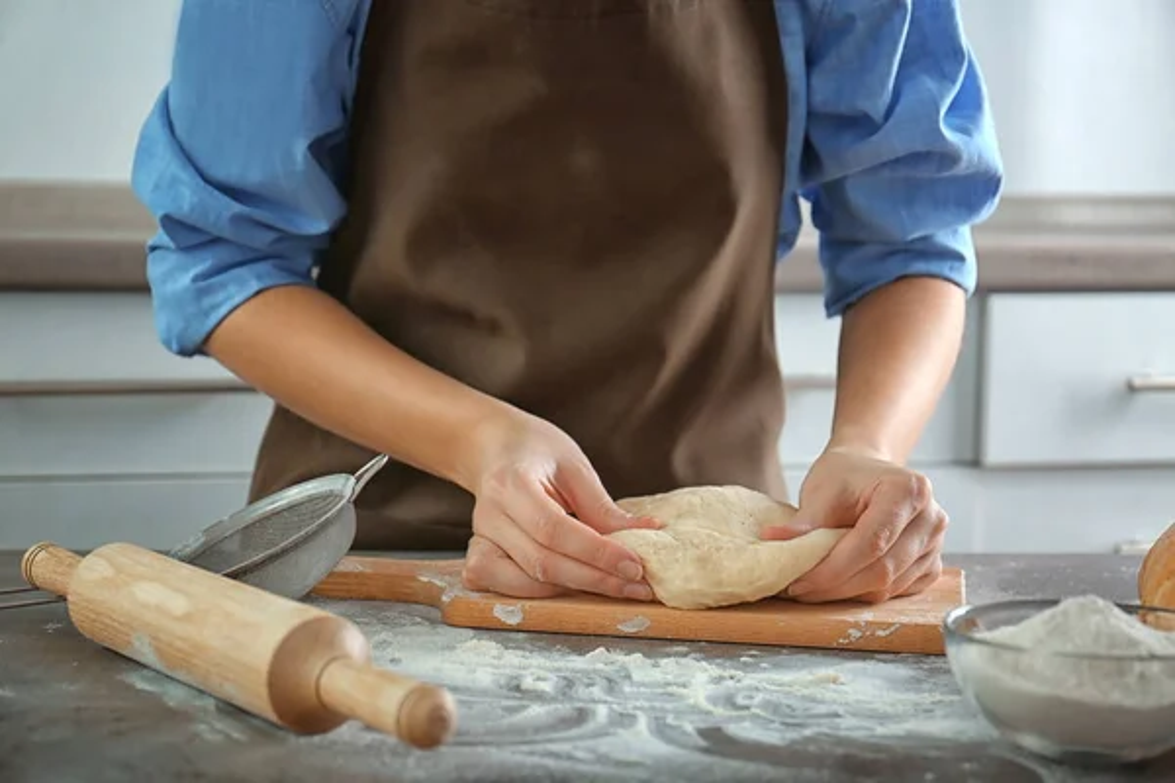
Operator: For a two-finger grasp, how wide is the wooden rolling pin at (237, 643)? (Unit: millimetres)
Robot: About 71 mm.
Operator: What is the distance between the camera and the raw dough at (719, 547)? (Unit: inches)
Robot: 74 in or so.
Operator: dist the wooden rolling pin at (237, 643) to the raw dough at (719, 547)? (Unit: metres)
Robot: Best guess: 0.46 m.
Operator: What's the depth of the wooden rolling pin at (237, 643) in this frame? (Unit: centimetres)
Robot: The depth is 154 cm.
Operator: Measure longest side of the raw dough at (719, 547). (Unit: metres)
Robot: It comes to about 0.17 m.
